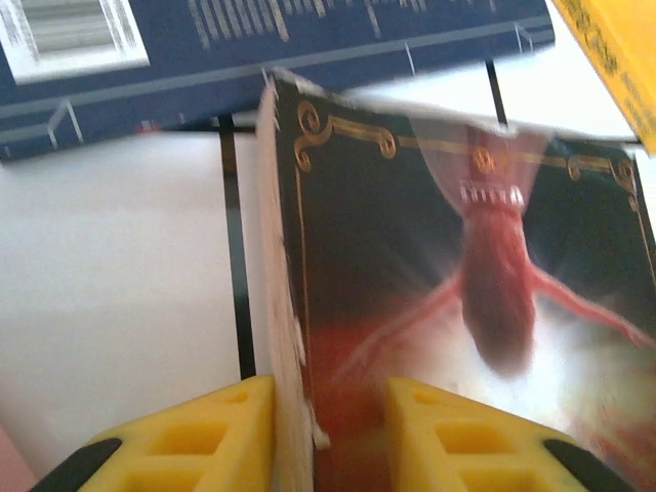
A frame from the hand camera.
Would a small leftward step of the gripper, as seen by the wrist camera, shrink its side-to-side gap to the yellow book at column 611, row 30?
no
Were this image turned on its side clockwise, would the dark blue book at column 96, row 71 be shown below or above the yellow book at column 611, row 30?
above
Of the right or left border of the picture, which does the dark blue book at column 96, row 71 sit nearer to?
left
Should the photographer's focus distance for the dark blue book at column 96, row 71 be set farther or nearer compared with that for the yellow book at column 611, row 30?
nearer
